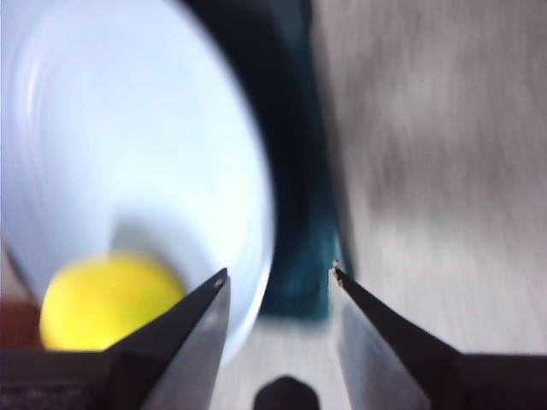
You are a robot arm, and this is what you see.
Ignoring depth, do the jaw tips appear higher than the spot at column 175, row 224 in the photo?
No.

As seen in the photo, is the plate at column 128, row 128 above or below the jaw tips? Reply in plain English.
In the photo, the plate at column 128, row 128 is above the jaw tips.

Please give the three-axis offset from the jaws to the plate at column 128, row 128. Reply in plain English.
Move 7.3 cm to the left, 3.9 cm up and 8.1 cm forward.

